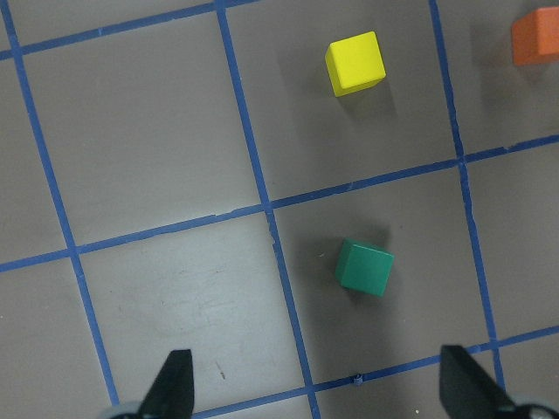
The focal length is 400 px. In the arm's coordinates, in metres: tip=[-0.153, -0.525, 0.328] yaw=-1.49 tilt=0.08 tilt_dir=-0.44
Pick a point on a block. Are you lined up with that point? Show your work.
Block: at (354, 60)
Going straight down, the gripper lands at: (284, 245)
Error right in the picture ≈ 0.076 m
Error up in the picture ≈ 0.203 m
Picture right, in the arm's axes = (cos(yaw), sin(yaw)) = (cos(-1.49), sin(-1.49)) = (0.081, -0.997)
Picture up, in the arm's axes = (-sin(yaw), cos(yaw)) = (0.997, 0.081)
Move = error right × picture right + error up × picture up = 0.076 × (0.081, -0.997) + 0.203 × (0.997, 0.081) = (0.209, -0.059) m
Target = tip + move = (-0.153, -0.525) + (0.209, -0.059) = (0.056, -0.584) m
Distance to move = √(0.209² + (-0.059)²) = 0.217 m
Lined up (within 0.02 m)? 0.217 ≥ 0.02, so no
